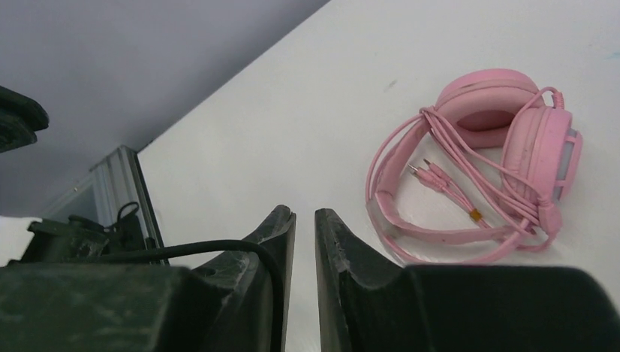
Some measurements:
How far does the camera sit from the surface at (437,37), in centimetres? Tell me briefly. 48.9 centimeters or so.
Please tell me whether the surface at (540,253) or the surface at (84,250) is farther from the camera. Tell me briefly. Farther: the surface at (84,250)
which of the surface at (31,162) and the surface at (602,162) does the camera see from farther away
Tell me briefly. The more distant is the surface at (31,162).
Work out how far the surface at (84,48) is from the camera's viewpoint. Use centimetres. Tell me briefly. About 52.3 centimeters from the camera.
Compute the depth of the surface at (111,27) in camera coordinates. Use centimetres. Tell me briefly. Its depth is about 52.4 centimeters.
